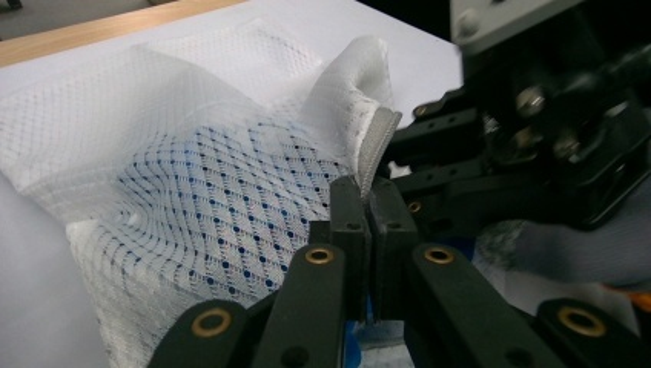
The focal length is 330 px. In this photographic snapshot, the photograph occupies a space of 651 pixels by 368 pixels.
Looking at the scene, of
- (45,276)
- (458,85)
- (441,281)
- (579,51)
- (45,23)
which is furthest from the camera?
(45,23)

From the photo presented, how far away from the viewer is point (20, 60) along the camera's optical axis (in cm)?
31.8

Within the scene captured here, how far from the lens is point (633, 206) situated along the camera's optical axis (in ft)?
0.345

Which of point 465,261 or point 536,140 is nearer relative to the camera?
point 465,261

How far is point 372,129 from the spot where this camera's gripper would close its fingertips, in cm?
2.9

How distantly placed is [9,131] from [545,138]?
32.3 centimetres

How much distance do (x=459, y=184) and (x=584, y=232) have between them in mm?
50

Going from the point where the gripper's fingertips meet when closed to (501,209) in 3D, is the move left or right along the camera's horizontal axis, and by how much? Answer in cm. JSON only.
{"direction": "right", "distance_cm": 4.4}

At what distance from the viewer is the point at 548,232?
0.407 feet

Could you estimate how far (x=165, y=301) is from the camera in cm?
13.5

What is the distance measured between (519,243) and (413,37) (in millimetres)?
330

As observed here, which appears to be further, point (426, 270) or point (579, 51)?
point (579, 51)

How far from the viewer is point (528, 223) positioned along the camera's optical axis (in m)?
0.125

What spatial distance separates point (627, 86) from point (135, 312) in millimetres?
192

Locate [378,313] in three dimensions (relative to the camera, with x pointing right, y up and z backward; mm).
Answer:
(13, -31, -81)

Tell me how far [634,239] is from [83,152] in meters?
0.295

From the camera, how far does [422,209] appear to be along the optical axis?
11.6 centimetres

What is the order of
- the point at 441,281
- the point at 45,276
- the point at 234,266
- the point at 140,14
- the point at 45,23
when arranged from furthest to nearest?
the point at 45,23
the point at 140,14
the point at 45,276
the point at 234,266
the point at 441,281

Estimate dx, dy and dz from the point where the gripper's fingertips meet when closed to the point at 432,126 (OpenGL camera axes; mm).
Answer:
(42, 35, -47)

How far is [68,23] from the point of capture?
147.3 cm

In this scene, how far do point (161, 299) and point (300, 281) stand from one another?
0.100 metres

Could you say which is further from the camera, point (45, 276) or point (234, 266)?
point (45, 276)

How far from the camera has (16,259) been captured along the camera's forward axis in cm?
17.8

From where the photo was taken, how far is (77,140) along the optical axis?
9.33 inches

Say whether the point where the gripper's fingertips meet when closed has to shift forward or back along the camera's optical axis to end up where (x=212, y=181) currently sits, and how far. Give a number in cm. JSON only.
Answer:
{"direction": "forward", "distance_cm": 3.5}

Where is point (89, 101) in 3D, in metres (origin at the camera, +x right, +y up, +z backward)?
(-0.189, 0.066, -0.265)

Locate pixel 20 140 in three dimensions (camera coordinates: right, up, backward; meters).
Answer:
(-0.215, 0.031, -0.233)
